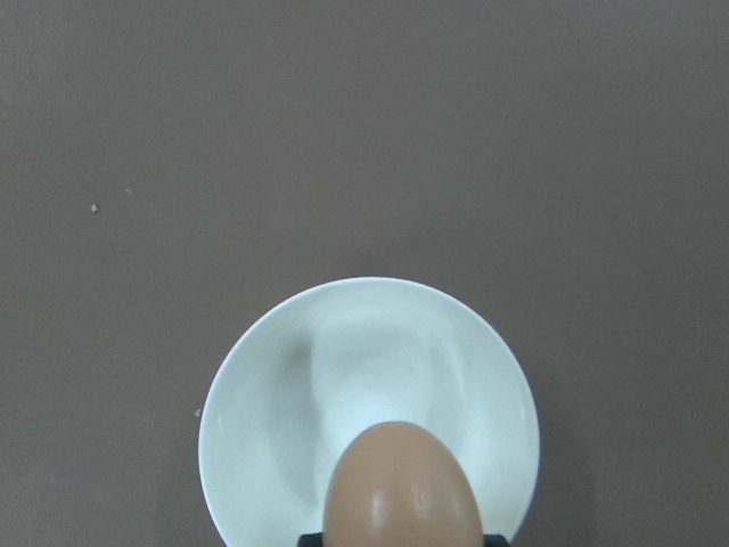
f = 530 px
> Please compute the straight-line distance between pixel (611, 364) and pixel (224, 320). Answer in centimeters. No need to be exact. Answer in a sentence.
From pixel (611, 364) to pixel (224, 320) it is 17 cm.
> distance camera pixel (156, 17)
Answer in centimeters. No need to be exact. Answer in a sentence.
The distance from the camera to pixel (156, 17) comes out to 24 cm.
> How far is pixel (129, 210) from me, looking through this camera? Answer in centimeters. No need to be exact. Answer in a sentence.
The distance from the camera to pixel (129, 210) comes out to 24 cm.
